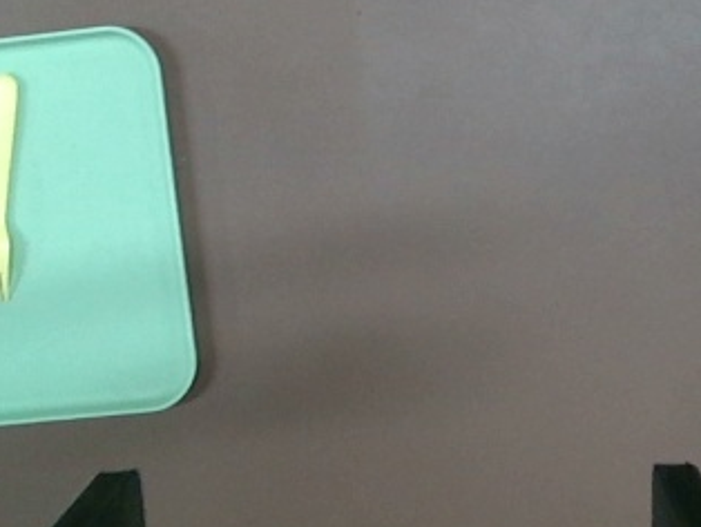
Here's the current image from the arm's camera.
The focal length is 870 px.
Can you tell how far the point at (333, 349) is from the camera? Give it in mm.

roughly 613 millimeters

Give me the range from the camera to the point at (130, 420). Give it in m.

roughly 0.644 meters

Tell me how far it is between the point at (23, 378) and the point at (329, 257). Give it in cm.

roughly 23.3 centimeters

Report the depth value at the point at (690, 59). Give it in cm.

roughly 54.1 centimeters

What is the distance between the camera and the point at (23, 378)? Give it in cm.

roughly 64.8 centimeters

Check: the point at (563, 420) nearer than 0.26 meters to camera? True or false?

false

